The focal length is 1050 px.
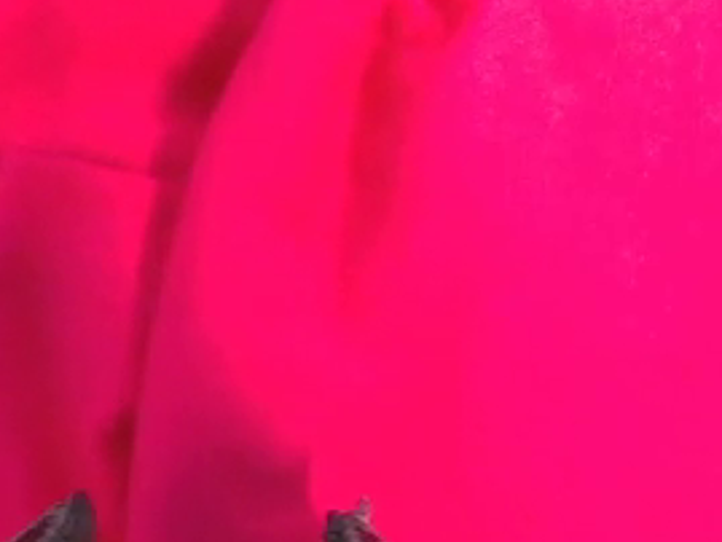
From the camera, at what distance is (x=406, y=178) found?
0.587 feet

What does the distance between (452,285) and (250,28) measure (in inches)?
2.13

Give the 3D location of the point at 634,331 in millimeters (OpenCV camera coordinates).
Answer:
(46, 11, 185)

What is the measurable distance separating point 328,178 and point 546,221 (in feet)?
0.123

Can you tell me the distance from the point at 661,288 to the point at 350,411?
2.30 inches

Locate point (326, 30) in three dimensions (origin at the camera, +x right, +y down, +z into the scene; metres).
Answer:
(-0.006, -0.038, 0.177)

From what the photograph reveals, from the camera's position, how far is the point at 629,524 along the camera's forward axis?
18.2 centimetres

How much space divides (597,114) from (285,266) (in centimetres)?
6.1

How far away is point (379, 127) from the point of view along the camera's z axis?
18.0 cm

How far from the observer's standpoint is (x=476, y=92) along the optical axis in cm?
18.2

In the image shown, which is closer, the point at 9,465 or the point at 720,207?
the point at 9,465

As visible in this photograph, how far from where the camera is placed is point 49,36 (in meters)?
0.165

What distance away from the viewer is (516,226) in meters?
0.181

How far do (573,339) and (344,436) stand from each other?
4.3 centimetres

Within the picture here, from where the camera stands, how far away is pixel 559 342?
0.595 ft

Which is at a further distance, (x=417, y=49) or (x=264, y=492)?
(x=417, y=49)

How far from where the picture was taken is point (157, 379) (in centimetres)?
16.0

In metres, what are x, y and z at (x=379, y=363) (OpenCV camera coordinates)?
(0.003, 0.016, 0.175)

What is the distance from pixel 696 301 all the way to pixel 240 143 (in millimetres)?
83

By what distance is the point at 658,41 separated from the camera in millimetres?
191

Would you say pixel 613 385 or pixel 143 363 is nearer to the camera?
pixel 143 363
